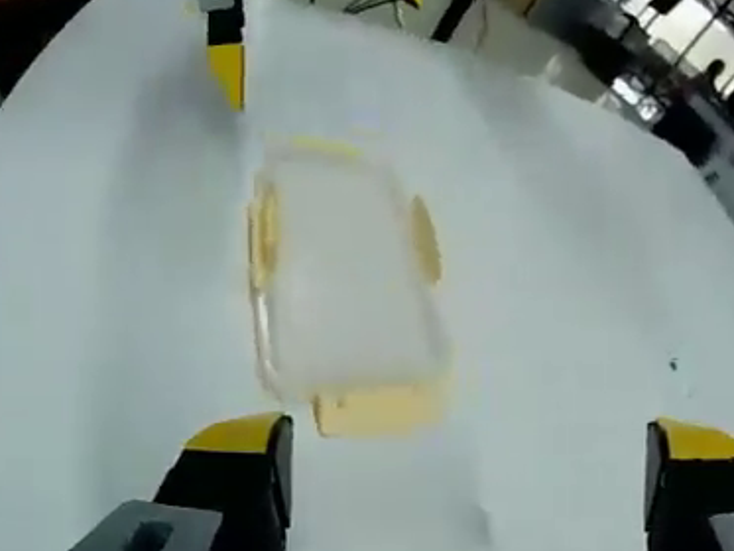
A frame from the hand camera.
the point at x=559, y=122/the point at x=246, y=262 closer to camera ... the point at x=246, y=262
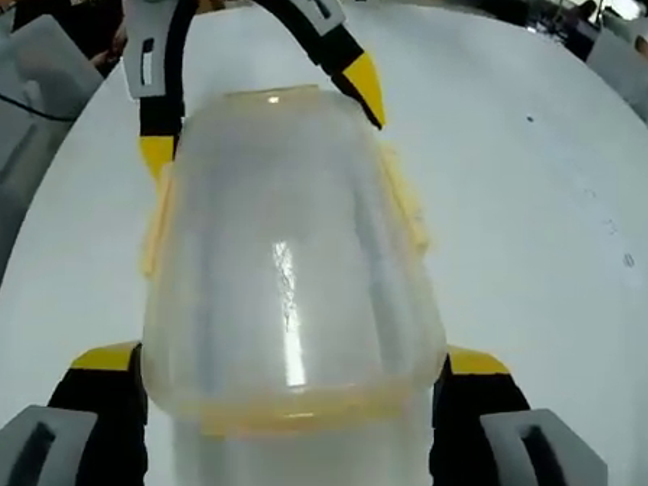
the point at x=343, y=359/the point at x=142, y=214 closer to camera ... the point at x=343, y=359
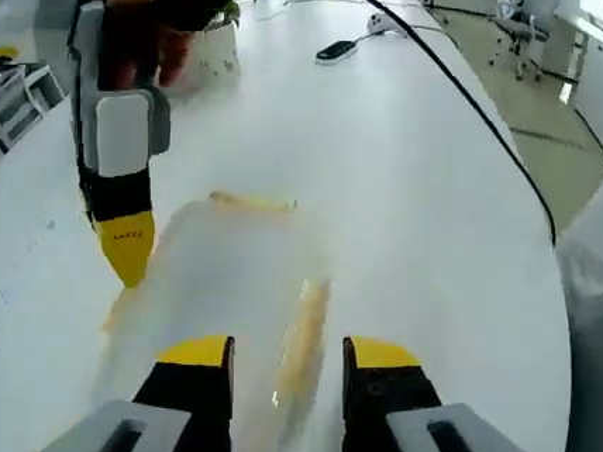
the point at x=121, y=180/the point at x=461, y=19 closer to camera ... the point at x=121, y=180
